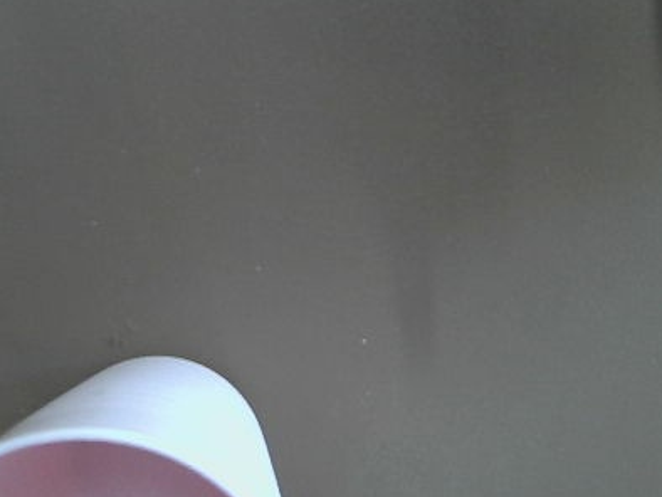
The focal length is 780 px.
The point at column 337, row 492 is 0.00 m above the table.
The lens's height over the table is 0.21 m.
